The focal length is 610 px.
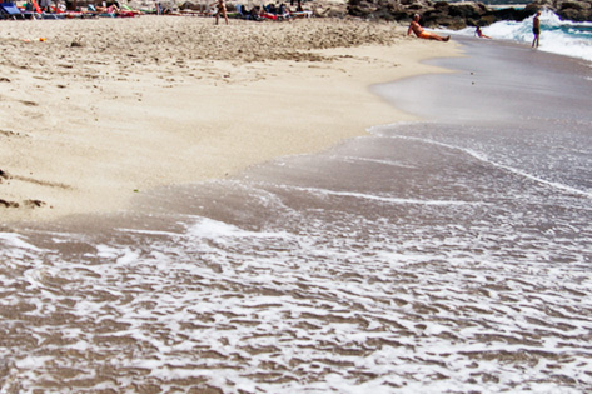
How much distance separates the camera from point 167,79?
8802 millimetres

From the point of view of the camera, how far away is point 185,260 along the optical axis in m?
3.17

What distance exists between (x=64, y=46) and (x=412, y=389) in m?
12.1

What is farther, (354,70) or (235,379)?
(354,70)

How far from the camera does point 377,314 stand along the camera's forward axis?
9.01 feet

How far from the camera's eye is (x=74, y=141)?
5004mm

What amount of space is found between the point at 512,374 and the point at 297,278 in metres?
1.06

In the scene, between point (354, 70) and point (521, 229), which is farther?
point (354, 70)

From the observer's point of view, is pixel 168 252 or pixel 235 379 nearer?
pixel 235 379

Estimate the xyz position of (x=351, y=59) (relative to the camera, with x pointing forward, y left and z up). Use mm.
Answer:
(15315, -1356, 3484)

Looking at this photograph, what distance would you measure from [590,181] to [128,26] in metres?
19.7

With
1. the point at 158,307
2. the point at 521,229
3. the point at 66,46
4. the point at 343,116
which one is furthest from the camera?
the point at 66,46

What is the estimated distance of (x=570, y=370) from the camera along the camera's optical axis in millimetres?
2445

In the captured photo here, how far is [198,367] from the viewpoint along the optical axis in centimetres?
226

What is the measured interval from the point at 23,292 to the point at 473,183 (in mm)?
3549

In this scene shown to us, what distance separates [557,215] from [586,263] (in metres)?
0.86

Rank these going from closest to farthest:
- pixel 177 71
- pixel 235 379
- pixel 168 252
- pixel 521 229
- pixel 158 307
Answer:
1. pixel 235 379
2. pixel 158 307
3. pixel 168 252
4. pixel 521 229
5. pixel 177 71

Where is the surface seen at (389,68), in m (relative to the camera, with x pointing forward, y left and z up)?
(14.54, -2.20, 3.09)

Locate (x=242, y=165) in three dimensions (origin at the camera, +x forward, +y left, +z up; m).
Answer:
(5.05, 0.45, 0.27)

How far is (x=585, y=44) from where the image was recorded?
28809 millimetres

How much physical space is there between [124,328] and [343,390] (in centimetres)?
90

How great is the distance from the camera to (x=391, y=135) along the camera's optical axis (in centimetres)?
675

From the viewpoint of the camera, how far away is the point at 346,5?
4393 cm
